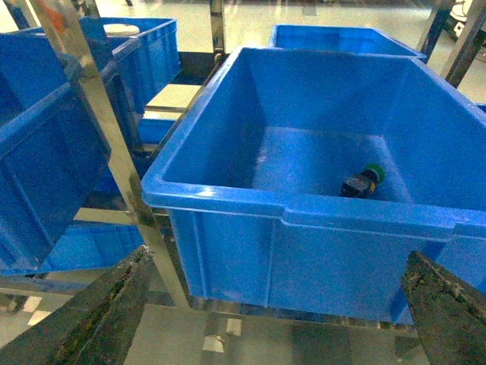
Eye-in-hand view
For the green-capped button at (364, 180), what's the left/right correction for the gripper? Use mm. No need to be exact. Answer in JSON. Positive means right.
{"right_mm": 172}
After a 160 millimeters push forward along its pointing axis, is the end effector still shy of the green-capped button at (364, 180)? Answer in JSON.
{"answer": true}
